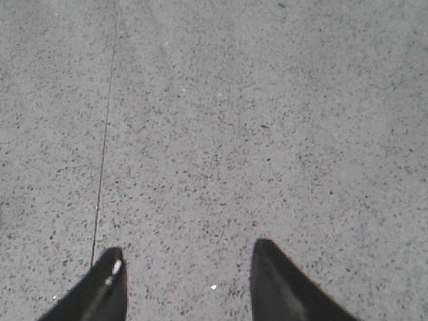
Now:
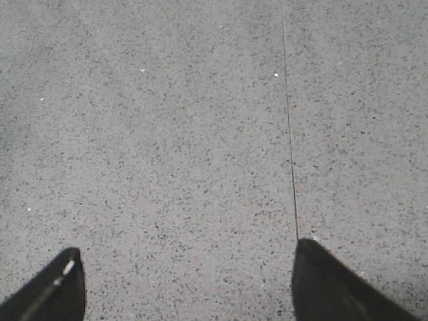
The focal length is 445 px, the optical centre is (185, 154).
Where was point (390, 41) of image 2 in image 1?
[212, 27]
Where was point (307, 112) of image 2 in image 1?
[129, 82]
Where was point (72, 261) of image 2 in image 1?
on the gripper
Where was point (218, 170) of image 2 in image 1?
[25, 133]
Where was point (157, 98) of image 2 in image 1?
out of view
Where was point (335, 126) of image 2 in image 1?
[153, 92]
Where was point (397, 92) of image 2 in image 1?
[213, 65]
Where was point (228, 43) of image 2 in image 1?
[62, 28]
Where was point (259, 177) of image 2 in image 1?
[69, 137]
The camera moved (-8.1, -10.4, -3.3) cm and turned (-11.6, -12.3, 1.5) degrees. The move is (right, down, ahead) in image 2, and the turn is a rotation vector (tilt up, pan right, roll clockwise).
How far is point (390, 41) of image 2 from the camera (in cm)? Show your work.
Match in image 1: (212, 27)
Lens distortion: small
Without the rotation = (212, 27) rotated by (11.6, 12.3, -1.5) degrees = (313, -88)
Disparity in y = -88 − 41 = -129 px
Pixels from centre = -88 − 154 = -242 px
Depth = (focal length × move down − pixels from centre × move ahead) / disparity = (445 × (-10.4) − (-242) × (-3.3)) / (-129) = (-4628 − 798.6) / (-129) = -5426.6 / (-129) = 42.1 cm
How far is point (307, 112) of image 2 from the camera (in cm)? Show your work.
Match in image 1: (129, 82)
Lens distortion: small
Without the rotation = (129, 82) rotated by (11.6, 12.3, -1.5) degrees = (222, -14)
Disparity in y = -14 − 112 = -126 px
Pixels from centre = -14 − 154 = -168 px
Depth = (focal length × move down − pixels from centre × move ahead) / disparity = (445 × (-10.4) − (-168) × (-3.3)) / (-126) = (-4628 − 554.4) / (-126) = -5182.4 / (-126) = 41.1 cm
